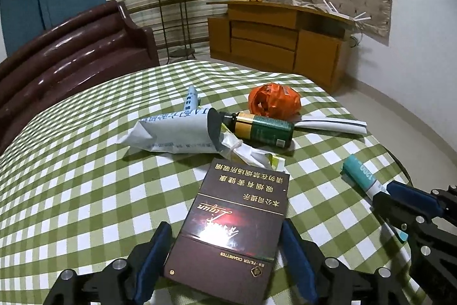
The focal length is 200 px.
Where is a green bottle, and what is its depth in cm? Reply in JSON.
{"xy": [269, 131], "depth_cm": 15.7}
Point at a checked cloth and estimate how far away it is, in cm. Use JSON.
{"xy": [66, 197], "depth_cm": 14.8}
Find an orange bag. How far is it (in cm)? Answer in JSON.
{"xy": [274, 100], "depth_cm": 16.3}
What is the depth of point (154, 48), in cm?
141.3
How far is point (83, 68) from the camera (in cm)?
124.0
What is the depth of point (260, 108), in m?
0.173
